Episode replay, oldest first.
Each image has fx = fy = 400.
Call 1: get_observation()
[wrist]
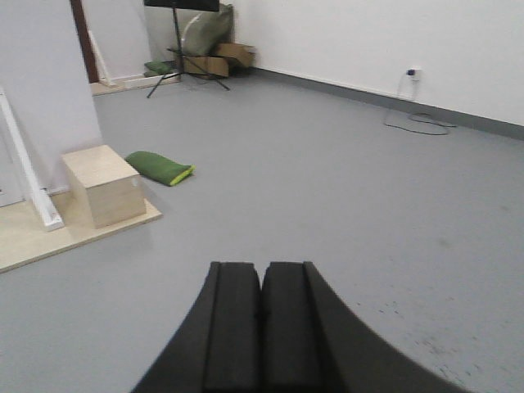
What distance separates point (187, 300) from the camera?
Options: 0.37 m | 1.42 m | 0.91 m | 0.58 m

1.42 m

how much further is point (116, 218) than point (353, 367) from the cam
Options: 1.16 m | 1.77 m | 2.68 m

1.77 m

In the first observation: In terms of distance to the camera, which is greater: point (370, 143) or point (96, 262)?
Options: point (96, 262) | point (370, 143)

point (370, 143)

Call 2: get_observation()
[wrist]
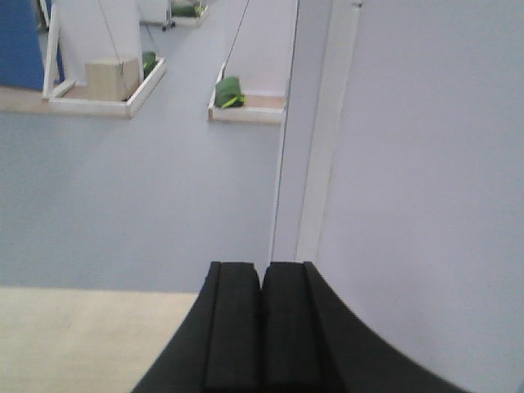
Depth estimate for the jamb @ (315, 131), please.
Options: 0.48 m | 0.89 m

0.48 m

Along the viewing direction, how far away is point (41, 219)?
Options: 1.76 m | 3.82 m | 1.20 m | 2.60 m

1.76 m

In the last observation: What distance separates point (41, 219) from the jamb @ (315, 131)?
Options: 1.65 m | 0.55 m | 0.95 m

1.65 m

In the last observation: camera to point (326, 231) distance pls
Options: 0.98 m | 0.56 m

0.56 m

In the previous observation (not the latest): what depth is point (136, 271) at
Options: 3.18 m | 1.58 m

1.58 m

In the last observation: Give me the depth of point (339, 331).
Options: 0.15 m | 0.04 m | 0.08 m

0.08 m

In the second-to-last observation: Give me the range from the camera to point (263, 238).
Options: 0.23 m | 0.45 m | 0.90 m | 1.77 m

1.77 m

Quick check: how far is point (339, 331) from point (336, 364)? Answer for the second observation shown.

0.01 m.

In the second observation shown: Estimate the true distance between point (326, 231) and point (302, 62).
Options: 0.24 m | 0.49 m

0.24 m

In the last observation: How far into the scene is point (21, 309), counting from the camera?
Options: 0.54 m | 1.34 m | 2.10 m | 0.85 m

1.34 m

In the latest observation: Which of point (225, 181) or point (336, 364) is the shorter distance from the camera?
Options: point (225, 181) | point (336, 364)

point (336, 364)

